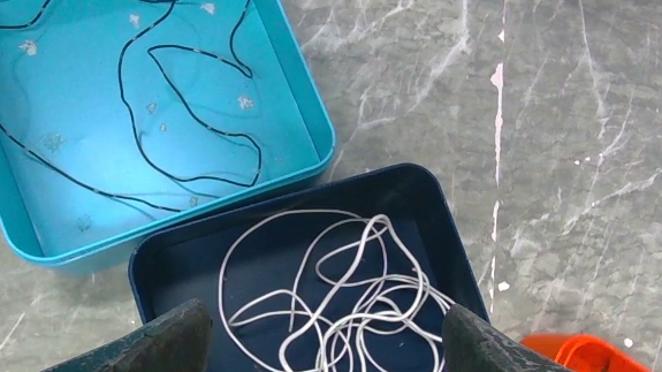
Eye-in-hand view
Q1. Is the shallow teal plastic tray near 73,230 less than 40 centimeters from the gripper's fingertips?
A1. yes

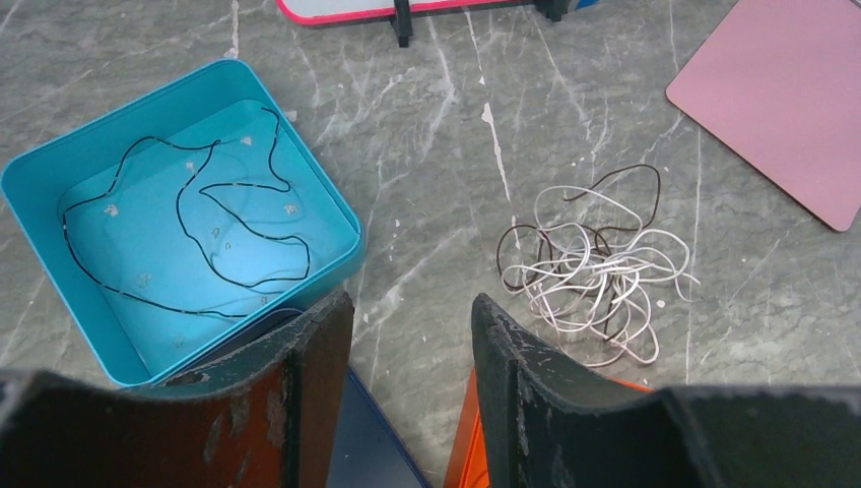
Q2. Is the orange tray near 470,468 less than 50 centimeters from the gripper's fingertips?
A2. yes

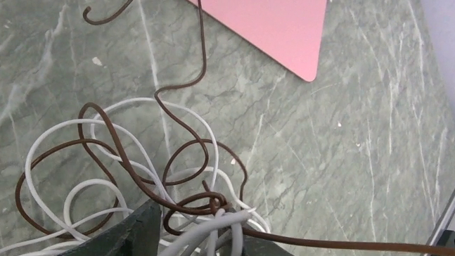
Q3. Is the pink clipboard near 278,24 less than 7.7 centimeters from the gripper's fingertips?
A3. no

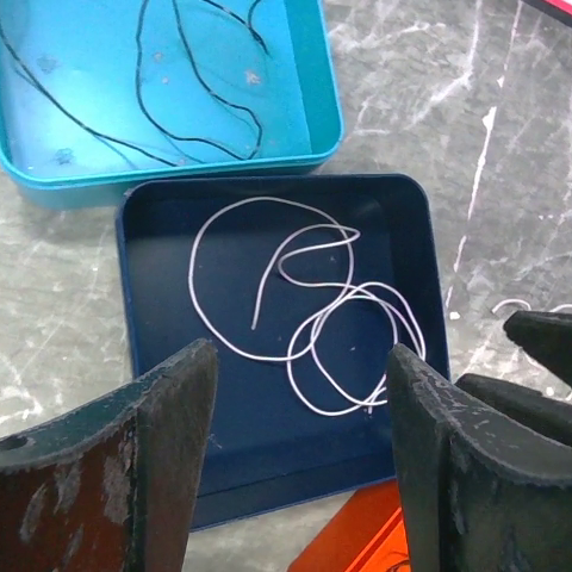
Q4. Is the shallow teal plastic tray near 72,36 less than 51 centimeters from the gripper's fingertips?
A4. yes

